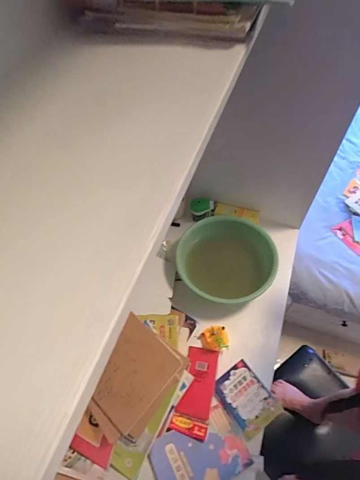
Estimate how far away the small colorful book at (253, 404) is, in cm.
75.1
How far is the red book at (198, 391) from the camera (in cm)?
75.8
